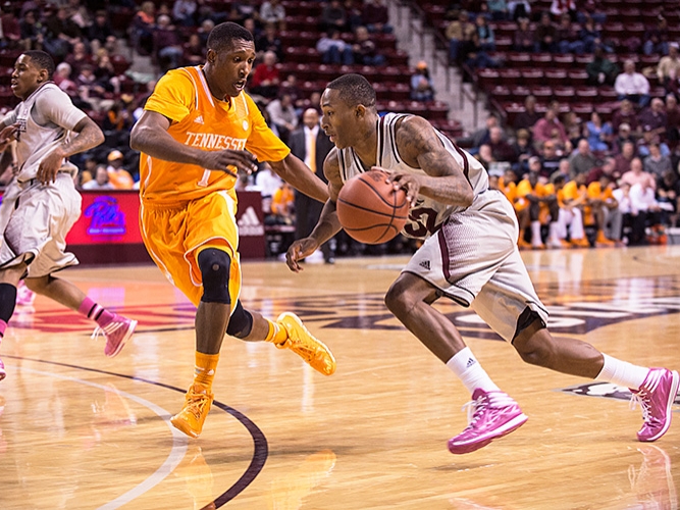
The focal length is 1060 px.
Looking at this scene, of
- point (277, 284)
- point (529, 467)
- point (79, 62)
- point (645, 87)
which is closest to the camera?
point (529, 467)

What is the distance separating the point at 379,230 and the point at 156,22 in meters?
16.9

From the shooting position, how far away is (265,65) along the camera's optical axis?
62.5 feet

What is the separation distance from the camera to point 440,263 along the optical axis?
392cm

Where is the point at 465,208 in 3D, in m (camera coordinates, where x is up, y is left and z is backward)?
(0.18, -0.48, -4.10)

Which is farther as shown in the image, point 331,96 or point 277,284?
point 277,284

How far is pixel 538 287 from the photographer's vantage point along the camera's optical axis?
1073cm

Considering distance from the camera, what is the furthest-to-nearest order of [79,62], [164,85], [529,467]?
1. [79,62]
2. [164,85]
3. [529,467]

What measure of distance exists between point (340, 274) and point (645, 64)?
48.2 ft

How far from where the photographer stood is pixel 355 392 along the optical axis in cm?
515

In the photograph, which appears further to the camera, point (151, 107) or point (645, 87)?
point (645, 87)

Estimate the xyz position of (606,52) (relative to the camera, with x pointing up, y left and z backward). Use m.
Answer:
(4.62, -6.07, -24.30)

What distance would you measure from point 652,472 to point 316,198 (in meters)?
2.03

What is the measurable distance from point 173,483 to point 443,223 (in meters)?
1.43

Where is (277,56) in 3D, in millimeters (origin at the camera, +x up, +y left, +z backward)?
(3803, 1193, -20384)

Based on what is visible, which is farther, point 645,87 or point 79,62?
point 645,87

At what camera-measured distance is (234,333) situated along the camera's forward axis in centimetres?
493

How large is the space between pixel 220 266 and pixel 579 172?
16725 millimetres

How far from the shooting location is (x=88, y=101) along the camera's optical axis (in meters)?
16.1

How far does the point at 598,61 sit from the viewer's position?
23677 millimetres

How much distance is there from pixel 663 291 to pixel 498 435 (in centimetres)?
708

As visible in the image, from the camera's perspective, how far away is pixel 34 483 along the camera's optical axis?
11.1 feet

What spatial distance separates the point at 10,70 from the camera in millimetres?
16484
